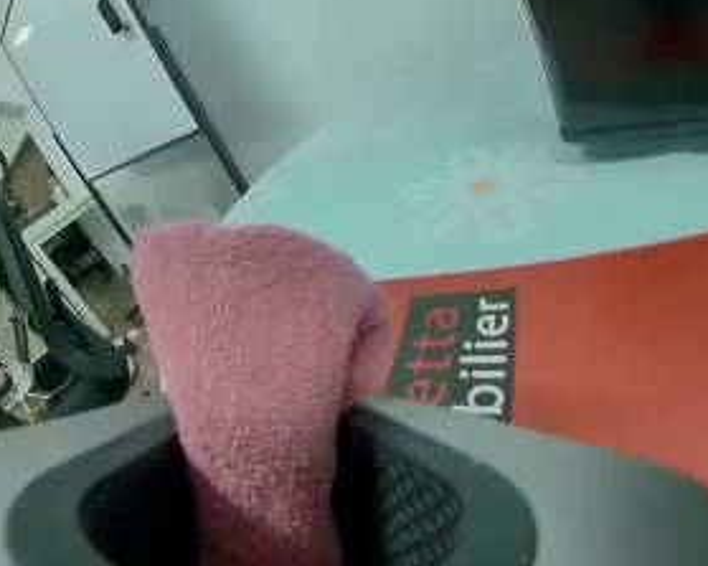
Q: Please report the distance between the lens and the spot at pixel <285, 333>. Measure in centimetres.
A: about 7.6 cm
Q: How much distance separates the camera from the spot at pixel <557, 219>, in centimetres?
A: about 25.0 cm
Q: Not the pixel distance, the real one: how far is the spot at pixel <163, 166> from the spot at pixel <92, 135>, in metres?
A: about 0.423 m
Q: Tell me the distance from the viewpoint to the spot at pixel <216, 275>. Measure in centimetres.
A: about 7.4 cm
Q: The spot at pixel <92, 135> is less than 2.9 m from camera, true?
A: yes
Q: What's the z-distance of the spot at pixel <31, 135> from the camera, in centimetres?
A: about 196.2 cm
